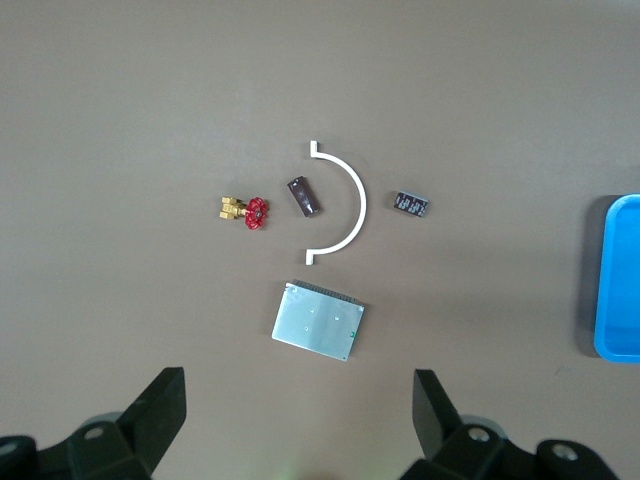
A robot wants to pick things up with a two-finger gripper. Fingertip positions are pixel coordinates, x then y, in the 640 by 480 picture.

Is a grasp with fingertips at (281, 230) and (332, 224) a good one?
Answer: No

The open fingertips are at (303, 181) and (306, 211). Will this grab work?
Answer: No

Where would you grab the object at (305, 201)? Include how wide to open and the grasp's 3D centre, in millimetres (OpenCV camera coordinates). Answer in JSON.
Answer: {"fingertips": [[292, 203], [317, 189]], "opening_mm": 48, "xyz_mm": [-30, -78, 634]}

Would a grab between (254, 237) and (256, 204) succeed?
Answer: No

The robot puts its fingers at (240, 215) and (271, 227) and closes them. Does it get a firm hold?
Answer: Yes

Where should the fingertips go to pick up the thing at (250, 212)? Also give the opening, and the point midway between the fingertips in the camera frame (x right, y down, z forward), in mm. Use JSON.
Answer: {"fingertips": [[237, 210], [278, 217]], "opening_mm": 70, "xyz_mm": [-107, -50, 635]}

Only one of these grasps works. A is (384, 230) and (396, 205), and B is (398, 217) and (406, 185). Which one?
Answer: B

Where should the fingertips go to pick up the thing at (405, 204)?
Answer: [[403, 217], [414, 188]]

